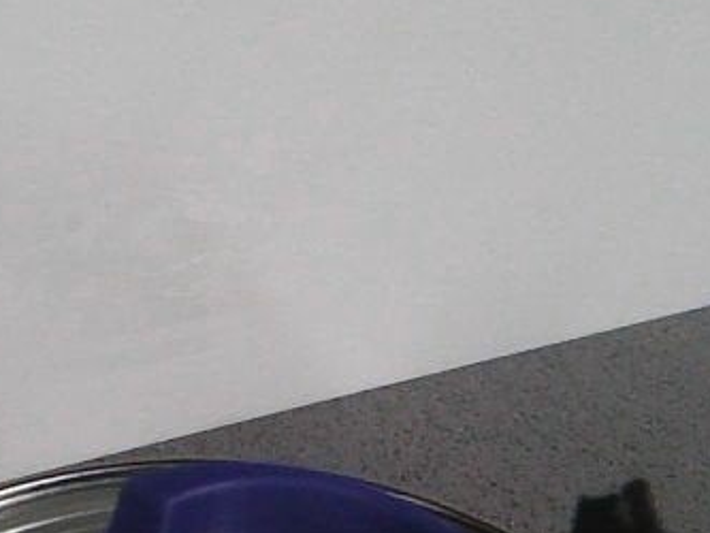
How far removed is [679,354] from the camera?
52.4 centimetres

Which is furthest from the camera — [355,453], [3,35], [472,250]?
[472,250]

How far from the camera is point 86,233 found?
1.192 ft

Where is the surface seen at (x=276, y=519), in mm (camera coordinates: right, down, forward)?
(-8, 27, 112)

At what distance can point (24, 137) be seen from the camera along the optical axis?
0.34m

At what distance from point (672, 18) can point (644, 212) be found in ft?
0.30

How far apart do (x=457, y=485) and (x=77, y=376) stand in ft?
0.50

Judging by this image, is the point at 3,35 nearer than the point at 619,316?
Yes

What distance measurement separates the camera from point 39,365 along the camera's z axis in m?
0.38

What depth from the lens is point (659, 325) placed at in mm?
548

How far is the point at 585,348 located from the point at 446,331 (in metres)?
0.08

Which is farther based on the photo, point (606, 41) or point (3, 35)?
point (606, 41)

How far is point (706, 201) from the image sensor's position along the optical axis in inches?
20.67

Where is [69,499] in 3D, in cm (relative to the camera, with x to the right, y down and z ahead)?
(-5.3, 4.4, 19.3)

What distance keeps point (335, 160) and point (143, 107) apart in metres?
0.08

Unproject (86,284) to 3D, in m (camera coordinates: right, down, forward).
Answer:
(-0.097, 0.007, 0.372)

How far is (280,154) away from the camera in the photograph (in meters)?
0.39

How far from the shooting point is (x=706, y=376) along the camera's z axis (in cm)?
51.2

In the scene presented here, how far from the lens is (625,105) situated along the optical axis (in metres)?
0.47

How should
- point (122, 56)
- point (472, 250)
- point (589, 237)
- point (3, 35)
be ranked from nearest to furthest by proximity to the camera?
point (3, 35) → point (122, 56) → point (472, 250) → point (589, 237)

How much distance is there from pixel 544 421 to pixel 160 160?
0.674ft

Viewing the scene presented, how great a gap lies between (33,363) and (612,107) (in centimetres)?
26.6

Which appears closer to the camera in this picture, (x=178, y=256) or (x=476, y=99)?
(x=178, y=256)
